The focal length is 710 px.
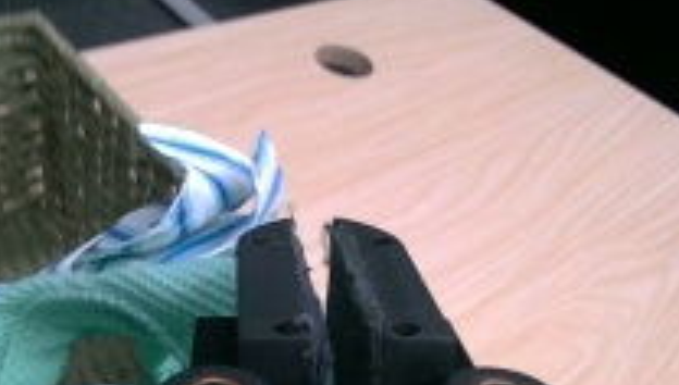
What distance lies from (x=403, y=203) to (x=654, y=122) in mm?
304

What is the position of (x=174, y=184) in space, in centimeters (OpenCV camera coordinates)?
(-6.2, -0.3, 26.2)

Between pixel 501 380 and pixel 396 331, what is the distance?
0.013 m

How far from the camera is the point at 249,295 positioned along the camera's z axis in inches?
3.44

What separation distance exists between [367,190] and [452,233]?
2.36 inches

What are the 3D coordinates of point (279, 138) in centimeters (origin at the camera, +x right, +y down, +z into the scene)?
(-4.2, -3.6, 48.3)

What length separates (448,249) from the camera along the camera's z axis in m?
0.447

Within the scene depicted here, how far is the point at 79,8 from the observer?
1.829 meters

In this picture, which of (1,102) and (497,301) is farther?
(497,301)

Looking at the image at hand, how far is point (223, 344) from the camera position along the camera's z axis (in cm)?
8.8

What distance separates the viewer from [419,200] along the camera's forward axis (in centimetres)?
47.7

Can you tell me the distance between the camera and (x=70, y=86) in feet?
0.981

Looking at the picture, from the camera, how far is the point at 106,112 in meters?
0.282

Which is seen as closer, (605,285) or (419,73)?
(605,285)

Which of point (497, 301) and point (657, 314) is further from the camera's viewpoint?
point (657, 314)

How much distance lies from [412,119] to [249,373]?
486mm

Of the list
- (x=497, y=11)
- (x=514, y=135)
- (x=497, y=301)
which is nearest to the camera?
(x=497, y=301)

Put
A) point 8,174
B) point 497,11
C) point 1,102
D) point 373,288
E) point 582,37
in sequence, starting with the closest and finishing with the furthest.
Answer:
point 373,288 → point 1,102 → point 8,174 → point 497,11 → point 582,37

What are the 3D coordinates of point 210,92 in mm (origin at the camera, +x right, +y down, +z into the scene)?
(-93, -71, 504)

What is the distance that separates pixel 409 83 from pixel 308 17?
0.112 meters

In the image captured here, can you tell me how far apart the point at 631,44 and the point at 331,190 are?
1164mm

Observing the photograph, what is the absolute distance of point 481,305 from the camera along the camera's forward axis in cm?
41.7

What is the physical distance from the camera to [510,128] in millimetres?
581
